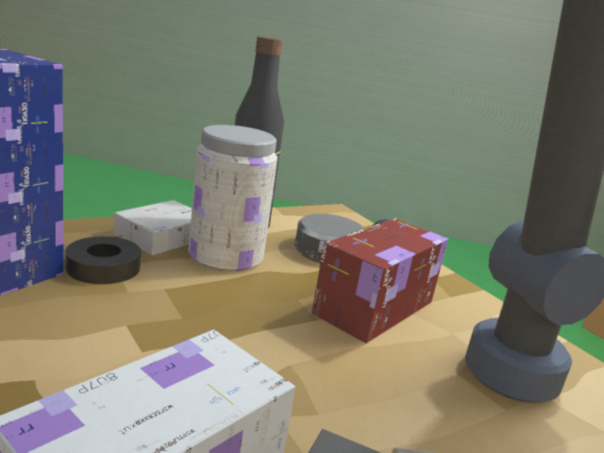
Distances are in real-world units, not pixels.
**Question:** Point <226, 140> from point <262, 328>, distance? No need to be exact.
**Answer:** My estimate is 18 cm.

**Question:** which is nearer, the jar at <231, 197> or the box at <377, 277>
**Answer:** It looks like the box is nearer.

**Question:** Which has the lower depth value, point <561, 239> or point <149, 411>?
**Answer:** Point <149, 411> is closer.

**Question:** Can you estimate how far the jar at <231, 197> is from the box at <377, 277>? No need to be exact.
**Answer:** Roughly 17 cm in a straight line.

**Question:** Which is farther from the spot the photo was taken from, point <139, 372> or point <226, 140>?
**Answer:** Looks like point <226, 140>.

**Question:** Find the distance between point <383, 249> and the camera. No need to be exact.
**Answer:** 50 cm, roughly.

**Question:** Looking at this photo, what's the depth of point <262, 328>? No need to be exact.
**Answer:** Its depth is about 49 cm.

